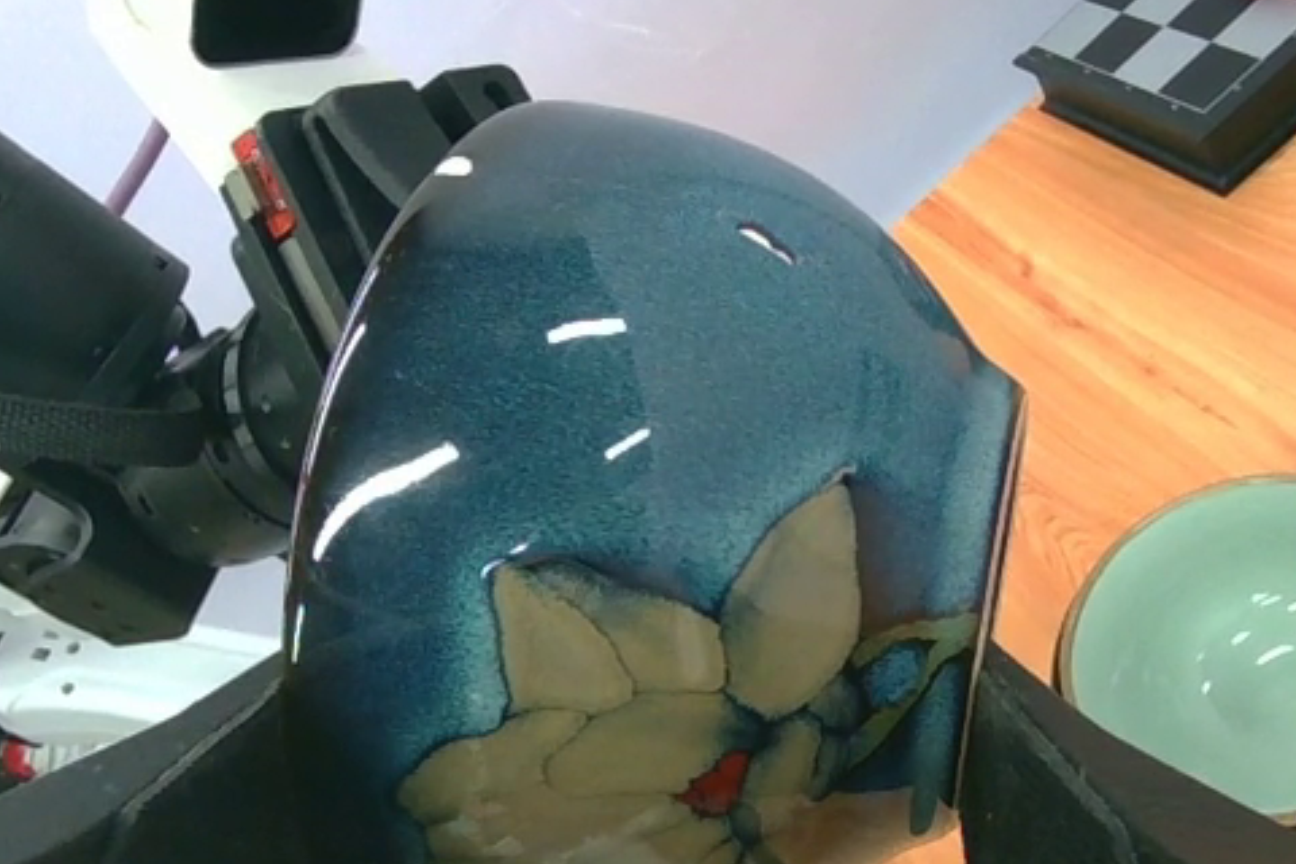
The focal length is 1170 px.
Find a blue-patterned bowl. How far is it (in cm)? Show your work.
Pixel: (657, 471)
Endpoints: (301, 499), (988, 614)
Span in pixels = √((988 − 301)² + (614 − 499)²) = 697 px
True span ≈ 7.4 cm
Distance from the camera = focal length × true span / span in pixels = 1170 × 7.4 / 697 = 12.4 cm
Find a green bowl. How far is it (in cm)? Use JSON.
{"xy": [1270, 646], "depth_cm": 39.4}
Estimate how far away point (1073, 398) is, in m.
0.55
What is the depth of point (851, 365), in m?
0.12
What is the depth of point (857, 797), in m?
0.13
